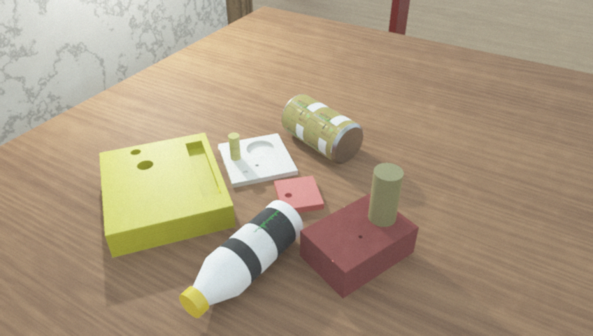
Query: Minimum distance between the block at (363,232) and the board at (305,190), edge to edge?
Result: 0.05 m.
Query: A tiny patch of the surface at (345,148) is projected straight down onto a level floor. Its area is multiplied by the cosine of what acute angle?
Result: 90°.
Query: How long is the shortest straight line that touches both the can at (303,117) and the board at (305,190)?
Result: 0.04 m.
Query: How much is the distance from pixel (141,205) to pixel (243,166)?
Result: 0.17 m.
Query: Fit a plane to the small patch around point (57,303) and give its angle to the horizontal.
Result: 0°.
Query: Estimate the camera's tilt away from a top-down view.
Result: 53°.
